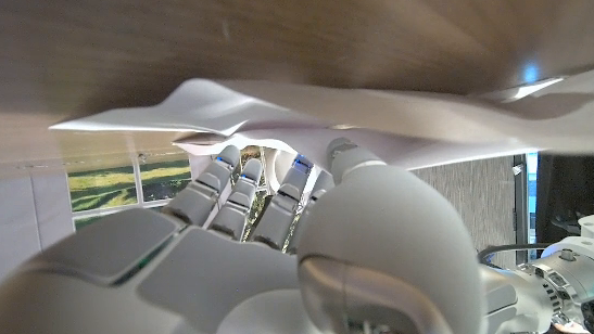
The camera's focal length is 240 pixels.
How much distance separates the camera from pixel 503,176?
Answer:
160.4 centimeters.
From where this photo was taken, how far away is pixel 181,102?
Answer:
8.5 centimeters.
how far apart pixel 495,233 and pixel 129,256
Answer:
214.0 centimeters.
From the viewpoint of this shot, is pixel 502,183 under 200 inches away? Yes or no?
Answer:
Yes.
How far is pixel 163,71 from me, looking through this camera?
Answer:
6.4 centimeters.
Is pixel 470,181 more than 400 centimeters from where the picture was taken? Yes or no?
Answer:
No.
